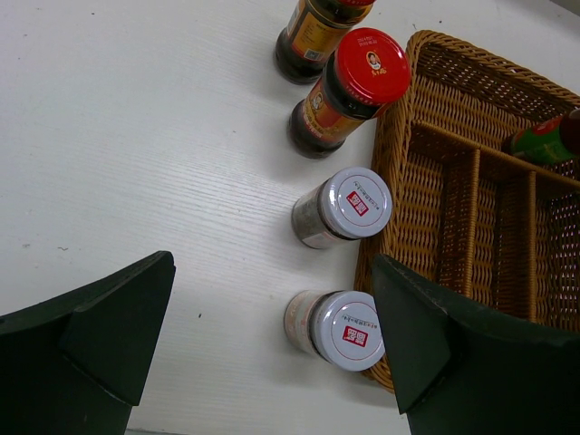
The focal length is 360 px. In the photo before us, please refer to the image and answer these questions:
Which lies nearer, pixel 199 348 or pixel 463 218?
pixel 199 348

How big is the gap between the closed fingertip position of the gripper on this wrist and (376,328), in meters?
0.17

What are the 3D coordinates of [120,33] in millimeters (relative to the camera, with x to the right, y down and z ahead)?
(-165, -191, 359)

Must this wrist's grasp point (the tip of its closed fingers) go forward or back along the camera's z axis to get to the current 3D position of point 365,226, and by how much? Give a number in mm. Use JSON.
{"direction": "forward", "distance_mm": 145}

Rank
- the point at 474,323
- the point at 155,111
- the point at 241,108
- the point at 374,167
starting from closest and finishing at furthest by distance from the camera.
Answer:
the point at 474,323, the point at 155,111, the point at 241,108, the point at 374,167

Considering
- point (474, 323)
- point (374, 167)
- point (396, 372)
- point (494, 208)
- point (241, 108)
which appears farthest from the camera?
point (494, 208)

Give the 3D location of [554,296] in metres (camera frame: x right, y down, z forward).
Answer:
(0.346, 0.097, 0.448)

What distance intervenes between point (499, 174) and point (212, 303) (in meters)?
0.38

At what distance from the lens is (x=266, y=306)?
1.161ft

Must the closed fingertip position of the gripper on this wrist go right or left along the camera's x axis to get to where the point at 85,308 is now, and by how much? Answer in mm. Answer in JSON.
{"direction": "left", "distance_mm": 44}

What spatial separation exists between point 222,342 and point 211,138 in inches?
8.01

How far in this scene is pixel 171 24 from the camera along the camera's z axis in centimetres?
37.7

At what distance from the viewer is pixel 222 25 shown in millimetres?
394

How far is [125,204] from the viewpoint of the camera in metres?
0.33

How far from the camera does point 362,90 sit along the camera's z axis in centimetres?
27.1

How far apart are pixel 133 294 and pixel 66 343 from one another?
0.111ft

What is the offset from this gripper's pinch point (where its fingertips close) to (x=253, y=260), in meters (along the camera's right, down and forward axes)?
(-0.025, 0.023, 0.209)

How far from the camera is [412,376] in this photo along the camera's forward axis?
10.0cm

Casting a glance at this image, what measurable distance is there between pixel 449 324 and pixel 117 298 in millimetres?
88

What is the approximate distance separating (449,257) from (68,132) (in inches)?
16.21

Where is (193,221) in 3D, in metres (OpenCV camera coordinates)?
(-0.087, 0.001, 0.348)

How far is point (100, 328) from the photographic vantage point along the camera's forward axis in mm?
93

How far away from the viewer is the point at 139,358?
0.385ft

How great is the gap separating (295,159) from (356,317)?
18.7 centimetres

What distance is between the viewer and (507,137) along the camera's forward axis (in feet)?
1.57

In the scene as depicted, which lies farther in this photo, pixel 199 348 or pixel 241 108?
pixel 241 108

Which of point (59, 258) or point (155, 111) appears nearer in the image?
point (59, 258)
